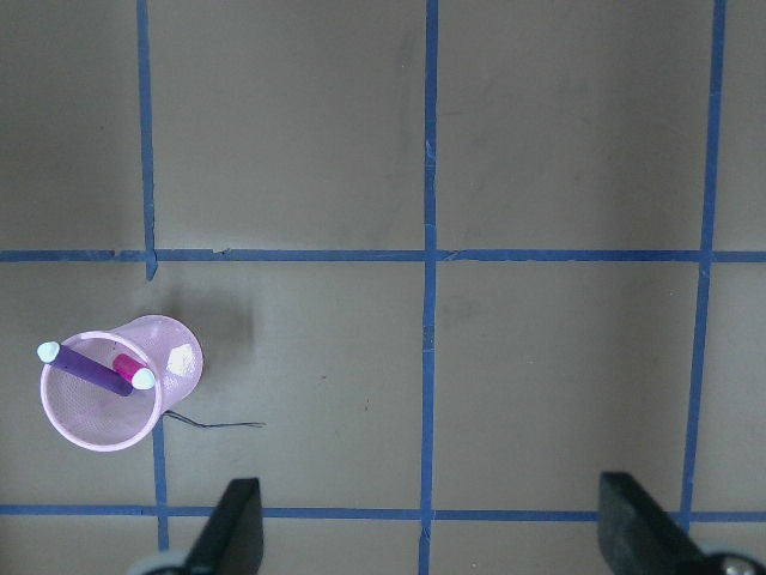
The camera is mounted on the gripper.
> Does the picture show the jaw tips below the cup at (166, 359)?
yes
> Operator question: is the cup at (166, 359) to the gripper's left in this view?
yes
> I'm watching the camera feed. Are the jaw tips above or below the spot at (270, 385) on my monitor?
below
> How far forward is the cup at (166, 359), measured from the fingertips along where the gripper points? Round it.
28 centimeters
